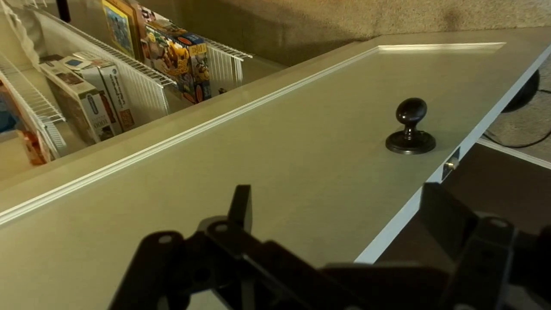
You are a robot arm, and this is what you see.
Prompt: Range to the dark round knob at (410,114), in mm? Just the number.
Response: 451

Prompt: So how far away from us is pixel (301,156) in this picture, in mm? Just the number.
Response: 539

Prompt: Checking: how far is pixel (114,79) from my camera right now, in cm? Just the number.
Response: 106.6

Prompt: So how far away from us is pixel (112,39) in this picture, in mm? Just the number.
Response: 1739

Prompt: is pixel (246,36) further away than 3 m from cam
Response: no

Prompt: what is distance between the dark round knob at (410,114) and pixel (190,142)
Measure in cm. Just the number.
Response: 44.4

